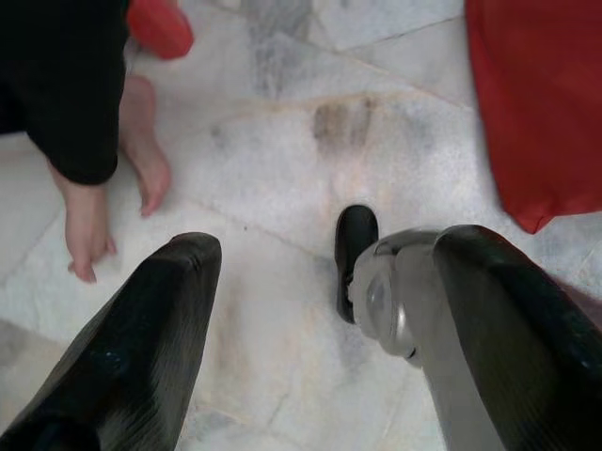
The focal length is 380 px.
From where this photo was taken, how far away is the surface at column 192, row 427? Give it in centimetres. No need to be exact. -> roughly 64 centimetres
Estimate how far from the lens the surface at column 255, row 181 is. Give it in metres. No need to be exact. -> roughly 0.63 metres
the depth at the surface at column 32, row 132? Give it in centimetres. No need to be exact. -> roughly 42 centimetres
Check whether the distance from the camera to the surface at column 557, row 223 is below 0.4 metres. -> no
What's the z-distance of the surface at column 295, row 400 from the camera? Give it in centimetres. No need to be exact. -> roughly 64 centimetres
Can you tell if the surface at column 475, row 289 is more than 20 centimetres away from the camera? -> no
